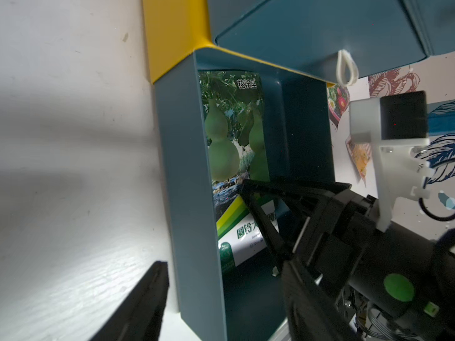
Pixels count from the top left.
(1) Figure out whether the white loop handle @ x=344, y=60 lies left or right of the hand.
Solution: Right
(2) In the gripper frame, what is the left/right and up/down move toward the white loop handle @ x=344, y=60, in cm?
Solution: Right: 8.0 cm / up: 7.4 cm
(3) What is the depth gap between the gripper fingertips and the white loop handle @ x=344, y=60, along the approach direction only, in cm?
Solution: Around 9.1 cm
